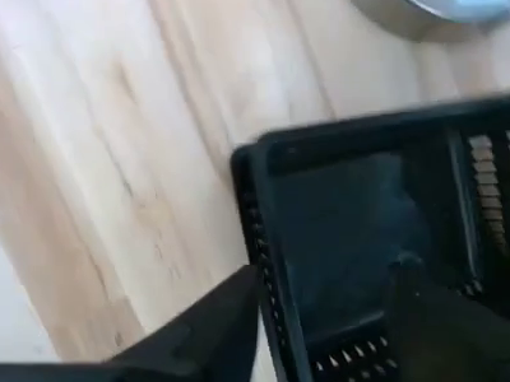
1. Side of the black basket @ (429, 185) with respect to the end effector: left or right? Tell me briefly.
Compared with the jaws, the black basket @ (429, 185) is off to the right.
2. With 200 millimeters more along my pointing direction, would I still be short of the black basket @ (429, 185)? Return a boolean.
False
